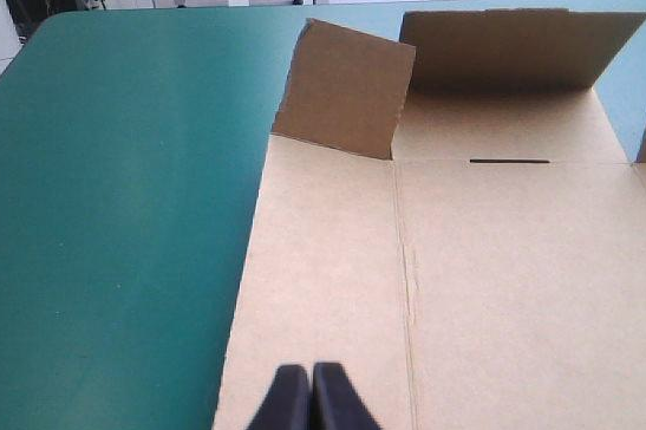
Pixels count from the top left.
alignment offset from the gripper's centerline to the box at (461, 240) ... Right: 4.1 inches, down: 2.2 inches
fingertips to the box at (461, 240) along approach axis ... 10.3 inches
